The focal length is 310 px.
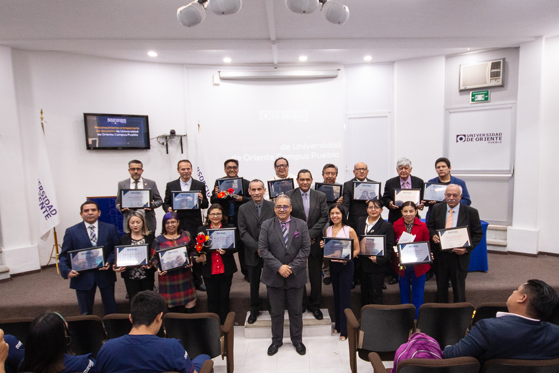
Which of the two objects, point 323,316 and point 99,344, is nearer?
point 99,344

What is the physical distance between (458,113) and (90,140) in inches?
283

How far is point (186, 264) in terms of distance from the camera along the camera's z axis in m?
3.34

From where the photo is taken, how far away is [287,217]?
129 inches

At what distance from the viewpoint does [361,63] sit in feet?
22.4

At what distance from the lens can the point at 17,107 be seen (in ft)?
17.6

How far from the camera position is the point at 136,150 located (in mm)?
6375

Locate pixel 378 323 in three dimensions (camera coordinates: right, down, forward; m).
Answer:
(0.82, 1.14, 2.62)

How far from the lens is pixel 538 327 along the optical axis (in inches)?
68.9

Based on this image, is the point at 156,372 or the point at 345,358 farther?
the point at 345,358

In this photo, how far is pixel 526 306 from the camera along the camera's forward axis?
5.89 ft

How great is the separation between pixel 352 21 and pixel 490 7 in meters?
1.71

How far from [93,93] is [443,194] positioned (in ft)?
20.6

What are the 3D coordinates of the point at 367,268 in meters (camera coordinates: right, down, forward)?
(0.99, 0.92, 3.54)

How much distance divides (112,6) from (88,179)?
3442 millimetres

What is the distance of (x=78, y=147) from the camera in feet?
19.5

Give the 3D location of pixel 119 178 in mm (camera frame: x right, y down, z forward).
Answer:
(-3183, -153, 6277)

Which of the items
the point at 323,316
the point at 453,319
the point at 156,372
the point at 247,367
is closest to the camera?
the point at 156,372

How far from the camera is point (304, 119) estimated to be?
689cm

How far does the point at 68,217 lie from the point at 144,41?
11.5 ft

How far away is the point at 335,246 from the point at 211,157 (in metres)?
4.21

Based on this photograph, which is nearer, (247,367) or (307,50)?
(247,367)

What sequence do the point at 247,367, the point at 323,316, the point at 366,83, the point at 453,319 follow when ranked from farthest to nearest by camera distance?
the point at 366,83 > the point at 323,316 > the point at 247,367 > the point at 453,319
